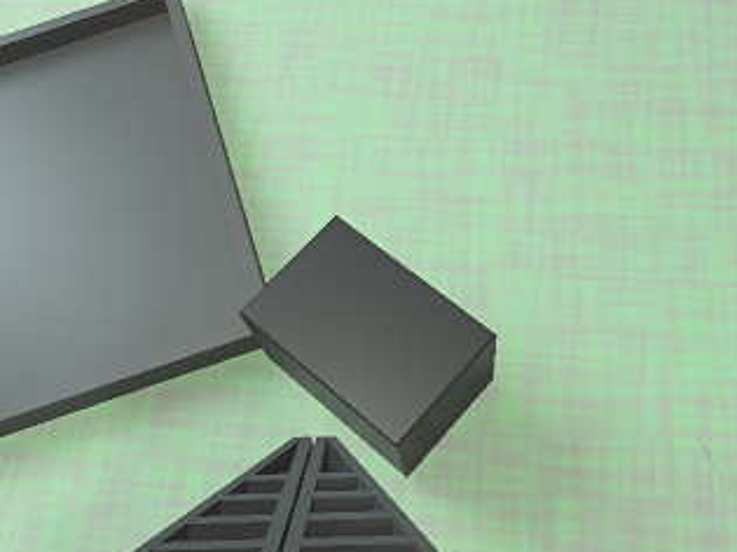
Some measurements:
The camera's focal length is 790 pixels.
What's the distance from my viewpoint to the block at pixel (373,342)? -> 237 millimeters
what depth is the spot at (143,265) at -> 305 millimeters
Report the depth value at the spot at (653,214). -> 292 millimeters
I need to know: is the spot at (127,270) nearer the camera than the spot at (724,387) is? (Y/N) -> N
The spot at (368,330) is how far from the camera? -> 239 millimeters
